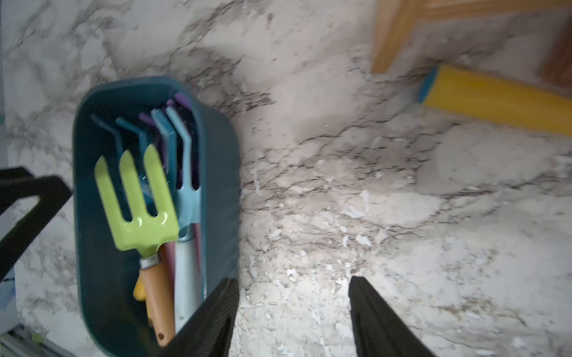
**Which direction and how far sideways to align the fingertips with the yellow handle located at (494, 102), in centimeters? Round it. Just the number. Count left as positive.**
-13

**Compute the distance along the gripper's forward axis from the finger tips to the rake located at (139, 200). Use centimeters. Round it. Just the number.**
9

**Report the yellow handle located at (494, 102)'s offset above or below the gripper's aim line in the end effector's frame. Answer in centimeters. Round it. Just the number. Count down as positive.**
-7

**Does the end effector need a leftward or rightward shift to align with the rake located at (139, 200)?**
left

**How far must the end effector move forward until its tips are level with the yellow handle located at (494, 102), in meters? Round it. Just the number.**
0.07

